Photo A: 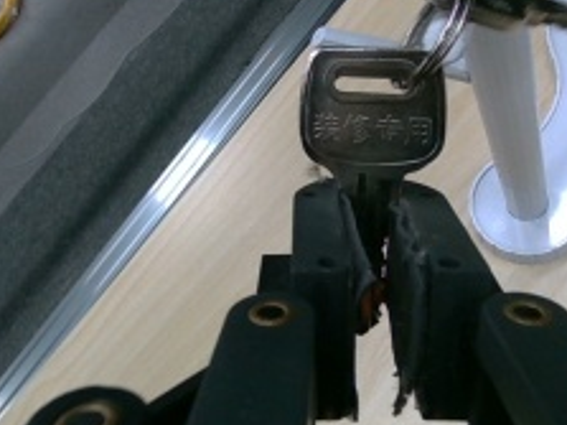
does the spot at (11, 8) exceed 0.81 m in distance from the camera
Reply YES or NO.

YES

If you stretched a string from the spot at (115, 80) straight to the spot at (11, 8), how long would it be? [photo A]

0.608 m

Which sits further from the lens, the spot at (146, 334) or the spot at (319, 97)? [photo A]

the spot at (146, 334)

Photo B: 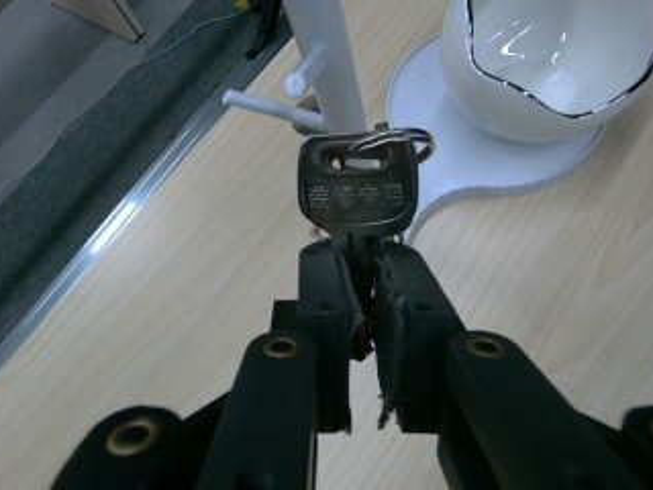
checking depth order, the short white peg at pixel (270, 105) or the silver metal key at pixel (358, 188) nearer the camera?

the silver metal key

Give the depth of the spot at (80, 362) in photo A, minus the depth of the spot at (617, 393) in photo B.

0.100 m

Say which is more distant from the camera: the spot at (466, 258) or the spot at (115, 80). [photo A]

the spot at (115, 80)

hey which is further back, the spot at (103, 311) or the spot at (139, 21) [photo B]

the spot at (139, 21)

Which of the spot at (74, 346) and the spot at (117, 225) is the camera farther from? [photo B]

the spot at (117, 225)

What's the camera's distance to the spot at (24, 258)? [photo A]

1.406 m

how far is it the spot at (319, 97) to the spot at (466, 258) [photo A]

0.049 m

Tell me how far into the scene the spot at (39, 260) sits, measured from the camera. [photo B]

1.227 m

